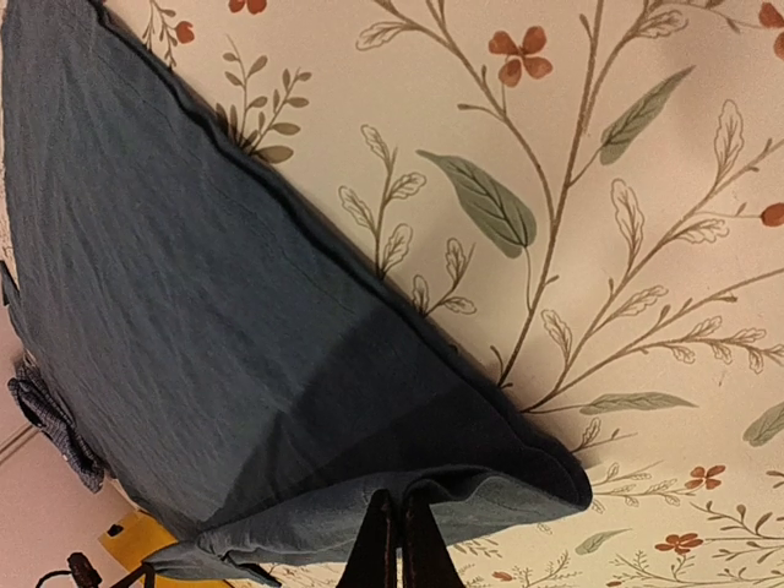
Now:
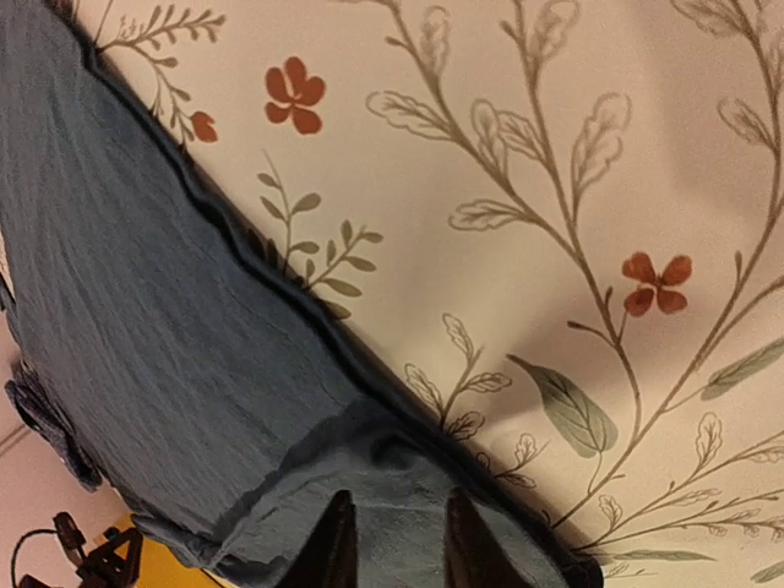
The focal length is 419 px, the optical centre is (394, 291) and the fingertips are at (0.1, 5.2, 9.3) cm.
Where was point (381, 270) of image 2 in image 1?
[312, 102]
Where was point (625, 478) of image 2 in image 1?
[559, 280]
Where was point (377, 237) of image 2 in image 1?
[308, 75]
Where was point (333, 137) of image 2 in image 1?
[275, 10]
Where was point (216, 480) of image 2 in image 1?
[203, 424]
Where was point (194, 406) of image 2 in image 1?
[180, 330]
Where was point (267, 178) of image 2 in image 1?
[230, 55]
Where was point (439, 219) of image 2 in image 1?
[349, 47]
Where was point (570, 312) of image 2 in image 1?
[457, 96]
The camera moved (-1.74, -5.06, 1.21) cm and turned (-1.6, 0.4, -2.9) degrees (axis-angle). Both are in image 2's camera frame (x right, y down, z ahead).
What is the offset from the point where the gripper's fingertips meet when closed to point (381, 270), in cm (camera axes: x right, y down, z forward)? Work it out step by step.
Match in image 1: (312, 102)
Lens distortion: too large to triangulate
Depth: about 9.0 cm
Right of the camera = (x - centre x) * depth / focal length = (381 - 394) * 9.0 / 419 = -0.3 cm
Down from the camera = (y - centre y) * depth / focal length = (270 - 291) * 9.0 / 419 = -0.5 cm
Offset = (right, down, depth) - fingertips = (-0.3, -0.5, 9.0) - (0.1, 5.2, 9.3) = (-0.4, -5.7, -0.3) cm
Would the fingertips close on that exact spot? no
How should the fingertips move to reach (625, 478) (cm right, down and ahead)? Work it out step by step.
Match in image 1: (559, 280)
Lens distortion: too large to triangulate
Depth: about 8.7 cm
Right of the camera: about 5.8 cm
Down from the camera: about 4.7 cm
Offset = (right, down, depth) - fingertips = (5.8, 4.7, 8.7) - (0.1, 5.2, 9.3) = (5.7, -0.5, -0.6) cm
Would the fingertips close on that exact spot? no
